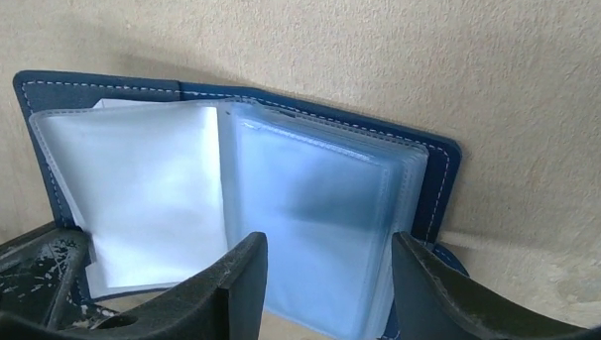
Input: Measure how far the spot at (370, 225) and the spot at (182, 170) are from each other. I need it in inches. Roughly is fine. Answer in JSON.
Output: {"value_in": 3}
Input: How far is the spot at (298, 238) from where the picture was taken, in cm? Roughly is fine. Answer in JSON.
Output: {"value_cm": 16}
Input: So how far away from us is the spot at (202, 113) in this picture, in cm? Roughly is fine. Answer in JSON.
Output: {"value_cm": 15}
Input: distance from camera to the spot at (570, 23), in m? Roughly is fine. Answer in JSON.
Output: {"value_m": 0.11}
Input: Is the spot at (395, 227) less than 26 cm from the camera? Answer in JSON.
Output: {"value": true}
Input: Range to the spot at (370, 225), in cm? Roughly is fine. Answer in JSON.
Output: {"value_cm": 14}
